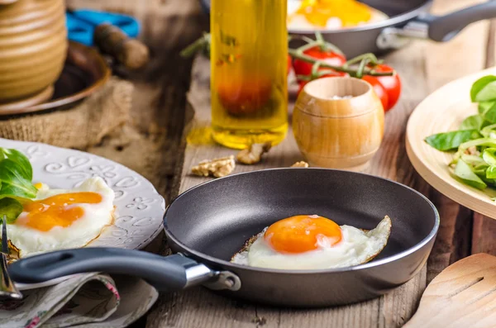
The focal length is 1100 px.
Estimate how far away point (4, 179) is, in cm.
69.4
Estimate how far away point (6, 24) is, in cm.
88.8
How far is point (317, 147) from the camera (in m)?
0.771
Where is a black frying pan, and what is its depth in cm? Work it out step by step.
Position in the image: (244, 218)
Opposite edges: (9, 268), (436, 221)
Apparent size = sqrt((436 - 9)^2 + (268 - 221)^2) = 430 px
Actual size: about 26.0 cm
Distance = focal length * actual size / apparent size = 1100 * 26.0 / 430 = 66.5 cm
